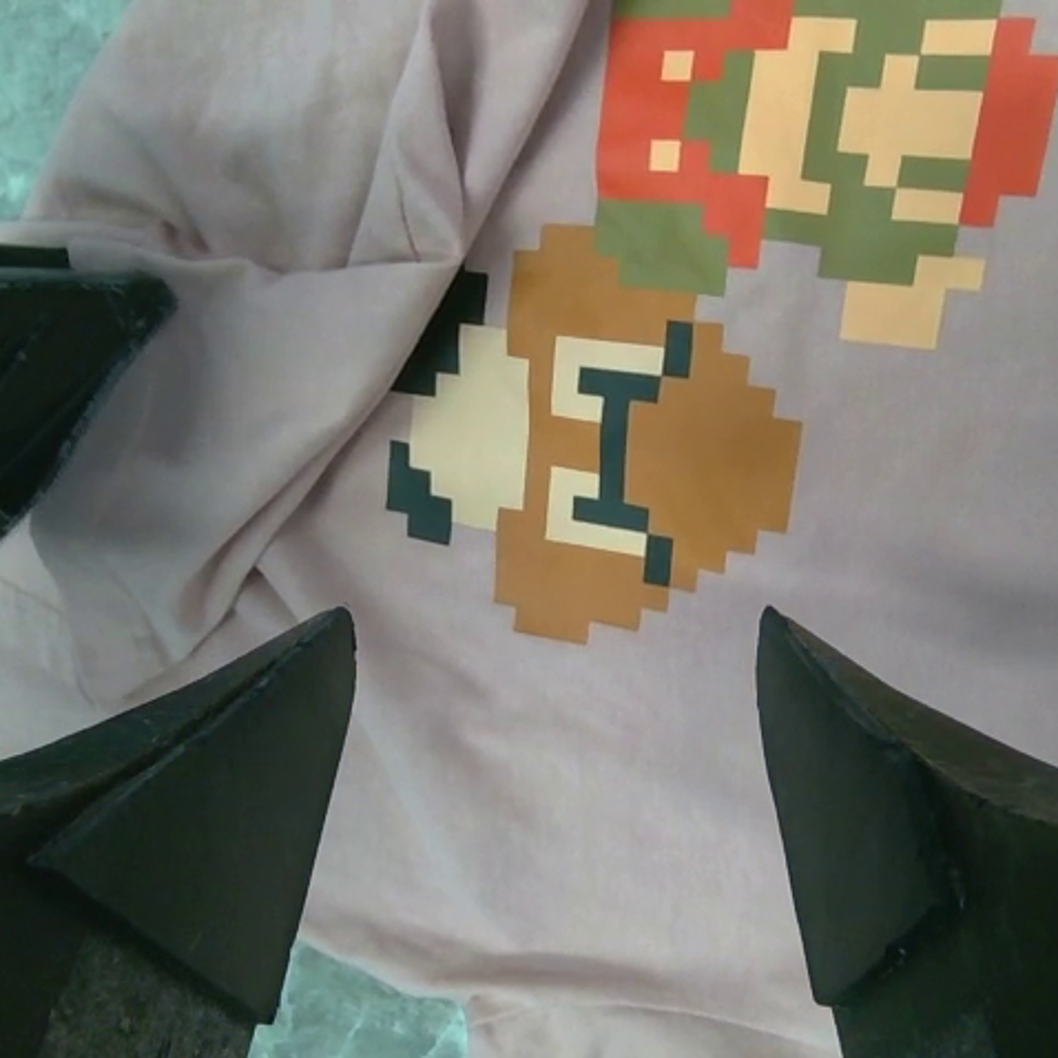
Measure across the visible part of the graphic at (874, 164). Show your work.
Actual size: about 9.8 cm
Edges: (599, 134), (1037, 183)
Apparent size = sqrt((1037 - 599)^2 + (183 - 134)^2) = 441 px
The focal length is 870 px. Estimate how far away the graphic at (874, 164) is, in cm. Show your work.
Depth = focal length * actual size / apparent size = 870 * 9.8 / 441 = 19.3 cm
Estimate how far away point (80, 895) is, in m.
0.069
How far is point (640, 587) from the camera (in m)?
0.231
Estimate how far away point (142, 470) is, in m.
0.254
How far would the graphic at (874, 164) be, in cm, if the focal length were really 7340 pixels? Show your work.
Depth = focal length * actual size / apparent size = 7340 * 9.8 / 441 = 163.1 cm
